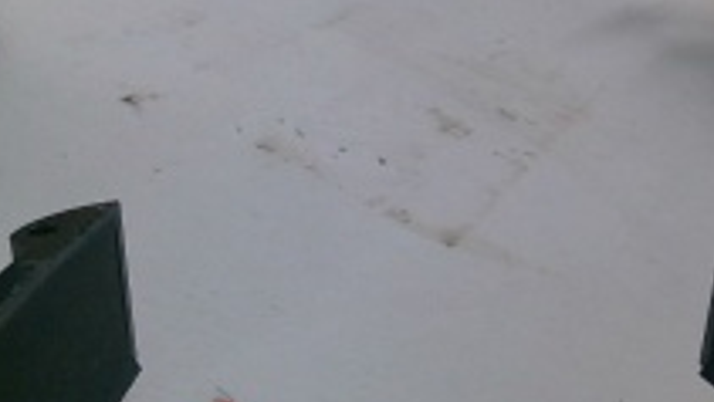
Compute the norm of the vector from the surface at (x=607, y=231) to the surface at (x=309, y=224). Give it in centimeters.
approx 10.0 cm
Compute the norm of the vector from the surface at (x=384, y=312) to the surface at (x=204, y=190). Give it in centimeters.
approx 6.7 cm
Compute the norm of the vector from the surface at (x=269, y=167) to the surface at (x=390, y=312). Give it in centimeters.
approx 7.0 cm
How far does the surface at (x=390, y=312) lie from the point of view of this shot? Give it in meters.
Estimated at 0.188 m.
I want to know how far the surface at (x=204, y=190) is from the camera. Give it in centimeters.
The surface at (x=204, y=190) sits about 21.6 cm away.
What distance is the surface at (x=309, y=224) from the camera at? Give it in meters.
Somewhere near 0.213 m.
